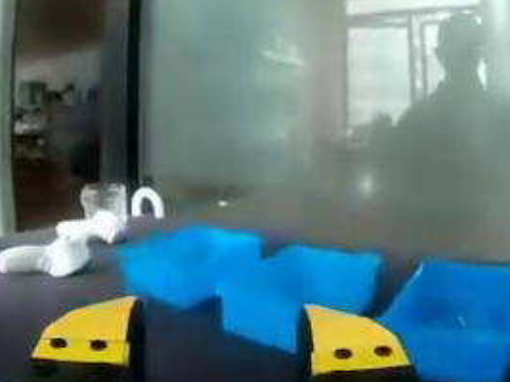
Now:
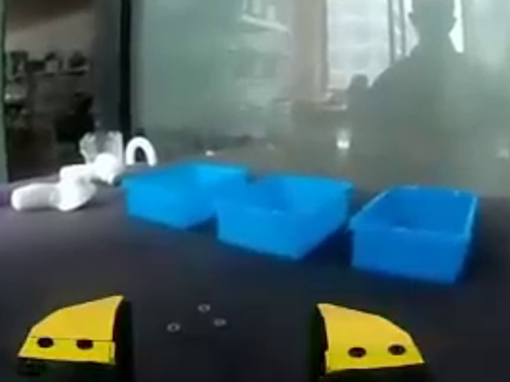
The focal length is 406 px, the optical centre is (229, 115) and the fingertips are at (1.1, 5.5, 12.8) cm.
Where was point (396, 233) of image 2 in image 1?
[440, 335]
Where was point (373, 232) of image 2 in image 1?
[409, 328]
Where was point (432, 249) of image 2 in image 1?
[481, 351]
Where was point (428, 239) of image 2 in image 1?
[477, 342]
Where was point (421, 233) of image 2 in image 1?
[468, 335]
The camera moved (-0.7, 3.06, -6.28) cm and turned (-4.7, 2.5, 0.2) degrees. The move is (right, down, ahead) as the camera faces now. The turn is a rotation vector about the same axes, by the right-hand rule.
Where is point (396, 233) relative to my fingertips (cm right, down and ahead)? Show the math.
Match in image 1: (440, 335)
Lens distortion: too large to triangulate
Depth: about 34.3 cm
Right of the camera: about 15.4 cm
Down from the camera: about 11.0 cm
From the fingertips = (right, down, depth) - fingertips = (15.4, 11.0, 34.3) - (1.1, 5.5, 12.8) = (14.3, 5.5, 21.5) cm
Between the fingers? no
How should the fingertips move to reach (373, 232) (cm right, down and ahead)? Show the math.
Match in image 1: (409, 328)
Lens distortion: too large to triangulate
Depth: about 35.8 cm
Right of the camera: about 13.7 cm
Down from the camera: about 11.1 cm
From the fingertips = (right, down, depth) - fingertips = (13.7, 11.1, 35.8) - (1.1, 5.5, 12.8) = (12.6, 5.6, 23.0) cm
Between the fingers? no
